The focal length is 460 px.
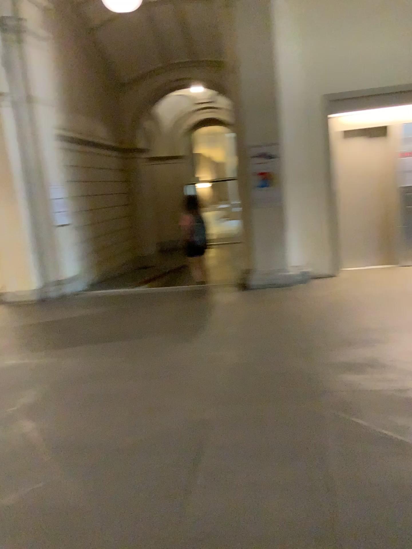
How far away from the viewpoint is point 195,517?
7.19 ft

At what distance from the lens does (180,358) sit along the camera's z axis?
4305 millimetres

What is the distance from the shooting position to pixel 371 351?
3.96 m

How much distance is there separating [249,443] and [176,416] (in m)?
0.64

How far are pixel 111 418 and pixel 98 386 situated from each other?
0.63 meters

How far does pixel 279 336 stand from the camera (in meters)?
4.58

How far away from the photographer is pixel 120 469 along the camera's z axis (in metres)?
2.62

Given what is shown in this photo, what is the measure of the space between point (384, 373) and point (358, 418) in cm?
75

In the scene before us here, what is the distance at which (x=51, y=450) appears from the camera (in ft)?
9.50

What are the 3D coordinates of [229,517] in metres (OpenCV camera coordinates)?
(0.12, 1.18, 2.17)

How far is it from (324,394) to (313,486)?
3.33 feet

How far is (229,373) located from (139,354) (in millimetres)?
1112

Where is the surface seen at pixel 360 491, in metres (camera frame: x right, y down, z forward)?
(0.77, 1.10, 2.25)

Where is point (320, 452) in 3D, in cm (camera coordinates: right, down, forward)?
(65, 104, 259)

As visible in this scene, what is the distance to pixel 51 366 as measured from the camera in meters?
4.42

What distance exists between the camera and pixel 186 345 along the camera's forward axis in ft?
15.3

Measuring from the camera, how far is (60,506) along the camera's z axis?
2359mm
